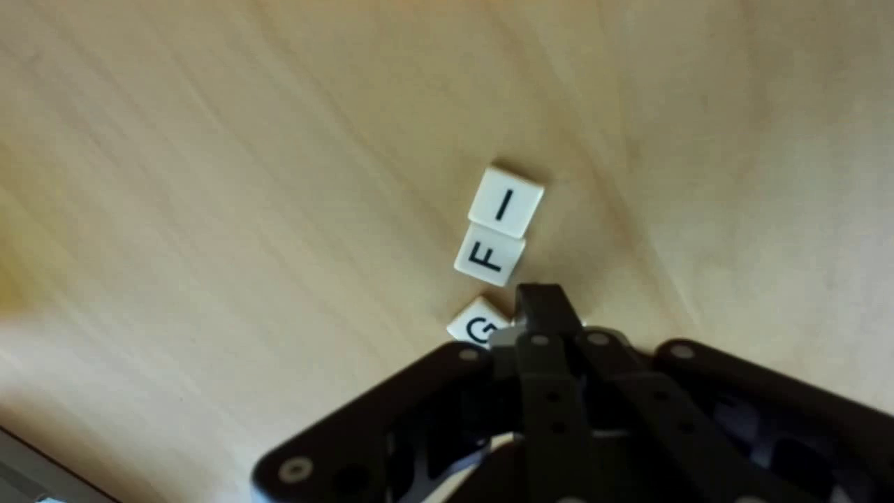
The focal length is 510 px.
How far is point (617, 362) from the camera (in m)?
0.12
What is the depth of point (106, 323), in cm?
21.5
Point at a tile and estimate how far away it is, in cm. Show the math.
Location: (507, 198)
Edge pixels: (477, 191), (534, 214)
Span in pixels = √((534 - 477)² + (214 - 191)²) = 61 px
Physical span ≈ 1.9 cm
Distance from the camera = focal length × physical span / span in pixels = 510 × 1.9 / 61 = 15.9 cm
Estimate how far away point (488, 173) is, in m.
0.15
